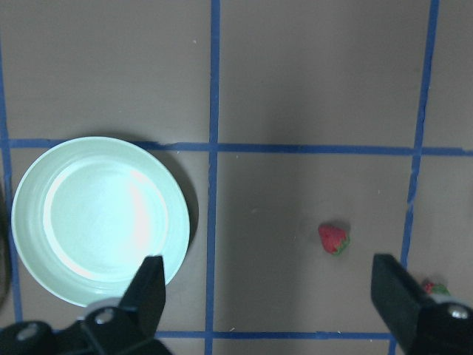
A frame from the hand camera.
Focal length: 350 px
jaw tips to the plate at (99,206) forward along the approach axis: 235mm
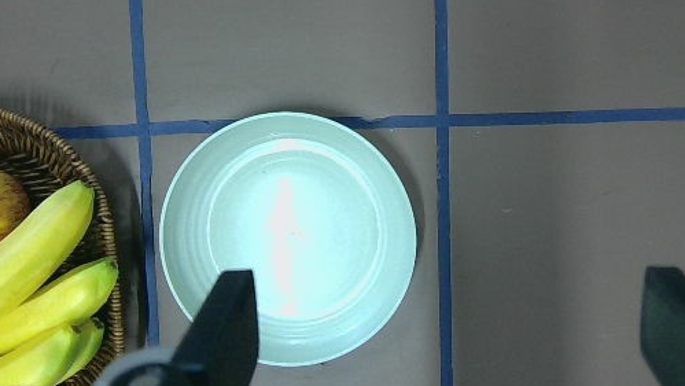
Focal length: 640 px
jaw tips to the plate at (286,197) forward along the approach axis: 338mm
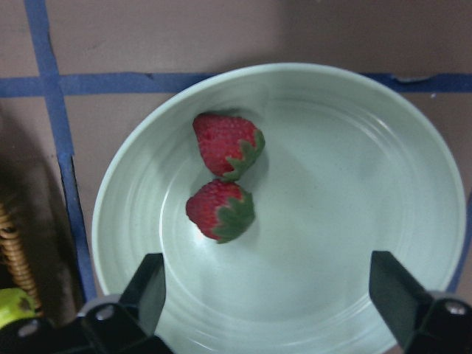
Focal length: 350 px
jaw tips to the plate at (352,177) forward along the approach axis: 38mm
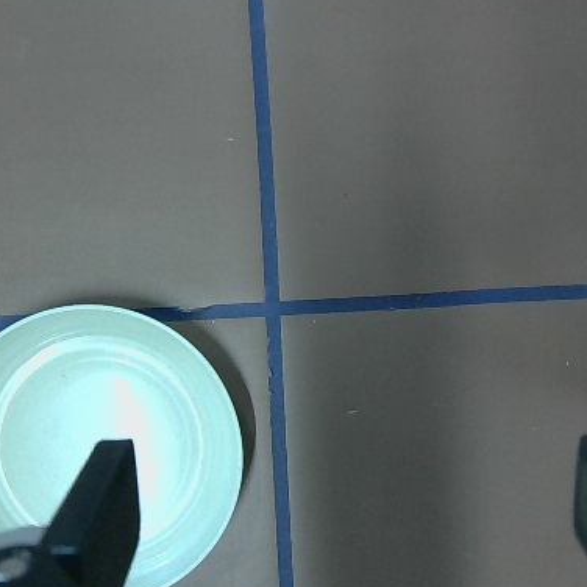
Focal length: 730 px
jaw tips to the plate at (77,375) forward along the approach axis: 315mm
